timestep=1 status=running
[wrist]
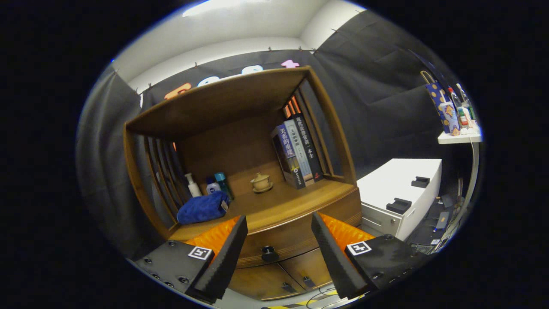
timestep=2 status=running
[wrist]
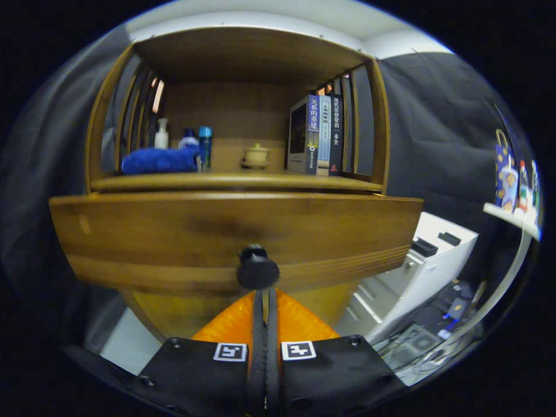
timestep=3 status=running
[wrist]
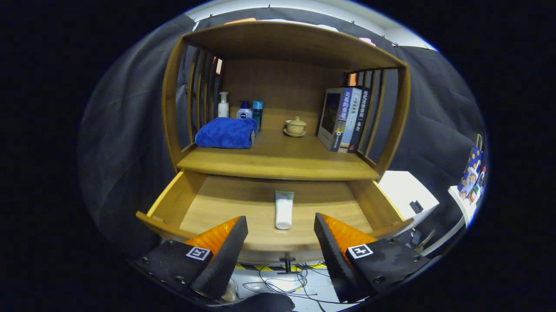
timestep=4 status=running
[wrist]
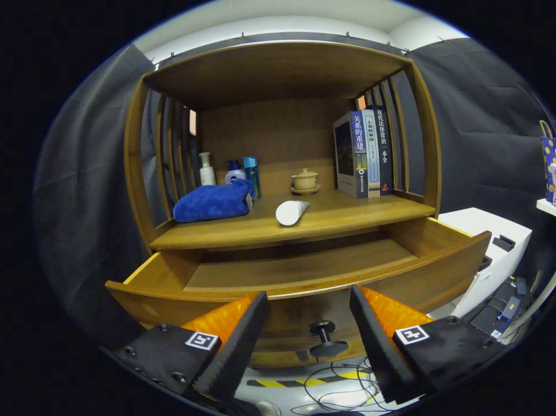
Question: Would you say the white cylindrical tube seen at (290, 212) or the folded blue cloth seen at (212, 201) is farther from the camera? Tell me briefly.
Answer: the folded blue cloth

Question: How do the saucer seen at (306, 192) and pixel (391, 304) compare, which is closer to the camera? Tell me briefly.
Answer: Pretty sure it's pixel (391, 304).

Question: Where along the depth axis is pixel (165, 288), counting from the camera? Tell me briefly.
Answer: The camera is 26.8 centimeters from pixel (165, 288).

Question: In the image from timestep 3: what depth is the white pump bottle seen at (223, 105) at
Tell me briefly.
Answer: Roughly 51.9 centimeters.

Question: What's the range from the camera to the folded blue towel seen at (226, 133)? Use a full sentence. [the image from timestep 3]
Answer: The folded blue towel seen at (226, 133) sits about 39.1 centimeters away.

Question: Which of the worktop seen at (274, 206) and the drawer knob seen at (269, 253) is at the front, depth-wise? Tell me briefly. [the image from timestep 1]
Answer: Closer: the drawer knob

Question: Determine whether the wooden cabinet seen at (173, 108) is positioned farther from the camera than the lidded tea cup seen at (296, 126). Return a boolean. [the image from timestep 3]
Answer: False

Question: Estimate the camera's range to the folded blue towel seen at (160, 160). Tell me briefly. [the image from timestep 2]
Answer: Roughly 34.2 centimeters from the viewpoint.

